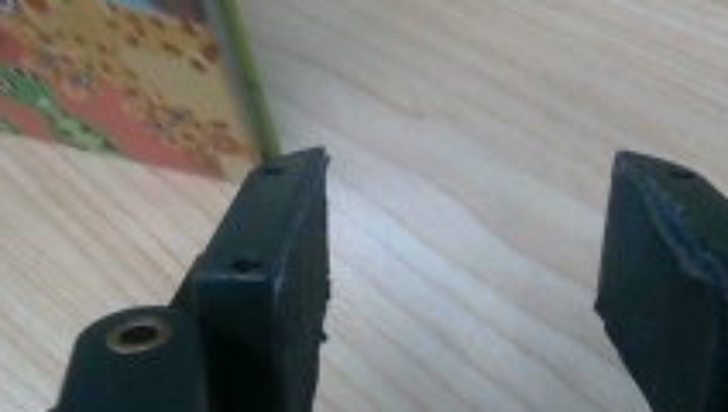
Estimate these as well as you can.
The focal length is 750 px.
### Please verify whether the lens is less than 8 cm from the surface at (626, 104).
No

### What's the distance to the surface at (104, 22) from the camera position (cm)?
15.2 cm

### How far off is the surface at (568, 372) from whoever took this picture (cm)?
15.3 cm

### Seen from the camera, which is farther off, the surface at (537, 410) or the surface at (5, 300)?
The surface at (5, 300)

